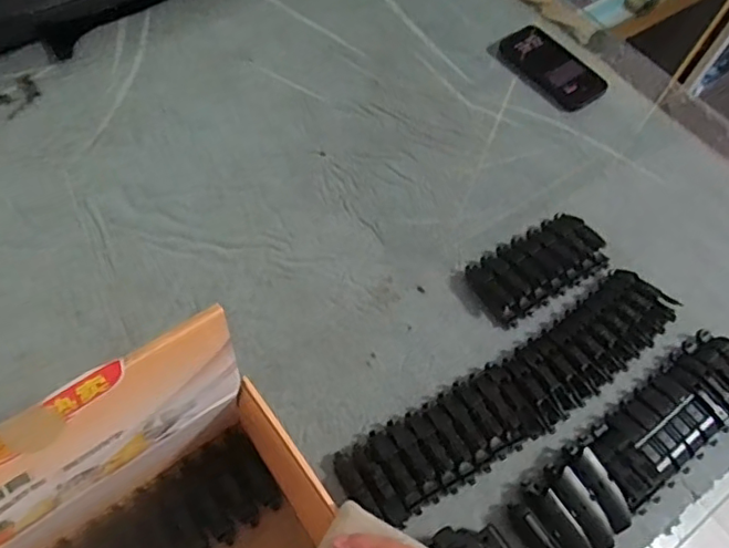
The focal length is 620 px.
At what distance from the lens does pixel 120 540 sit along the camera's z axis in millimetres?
529

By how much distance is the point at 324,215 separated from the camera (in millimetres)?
750

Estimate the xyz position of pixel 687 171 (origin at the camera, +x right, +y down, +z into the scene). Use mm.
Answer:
(426, -137, 846)

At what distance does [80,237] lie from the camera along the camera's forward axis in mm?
700

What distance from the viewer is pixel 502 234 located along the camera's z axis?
0.766 meters

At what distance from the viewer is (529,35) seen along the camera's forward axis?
956mm

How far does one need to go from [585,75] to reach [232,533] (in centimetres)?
77.2

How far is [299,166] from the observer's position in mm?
783

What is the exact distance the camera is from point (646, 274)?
28.95 inches

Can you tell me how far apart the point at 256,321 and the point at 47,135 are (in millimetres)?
382

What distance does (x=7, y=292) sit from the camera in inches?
25.72

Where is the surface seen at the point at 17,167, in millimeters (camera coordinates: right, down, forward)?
(-430, -131, 738)

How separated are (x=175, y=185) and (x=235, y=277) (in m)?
0.162

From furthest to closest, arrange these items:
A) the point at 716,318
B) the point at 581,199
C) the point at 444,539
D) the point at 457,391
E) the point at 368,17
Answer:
the point at 368,17 > the point at 581,199 > the point at 716,318 > the point at 457,391 > the point at 444,539

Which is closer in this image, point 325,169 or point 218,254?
point 218,254

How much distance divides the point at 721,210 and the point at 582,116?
216 mm

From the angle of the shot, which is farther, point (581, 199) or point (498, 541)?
point (581, 199)

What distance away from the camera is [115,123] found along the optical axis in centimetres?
78.9

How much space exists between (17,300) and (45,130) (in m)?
0.250

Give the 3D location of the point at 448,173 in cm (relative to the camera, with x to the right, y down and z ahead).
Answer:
(10.7, -13.0, 80.5)

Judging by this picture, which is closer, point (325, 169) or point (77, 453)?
point (77, 453)

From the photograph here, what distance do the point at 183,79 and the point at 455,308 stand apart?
48.9 cm

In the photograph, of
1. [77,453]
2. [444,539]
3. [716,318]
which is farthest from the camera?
[716,318]
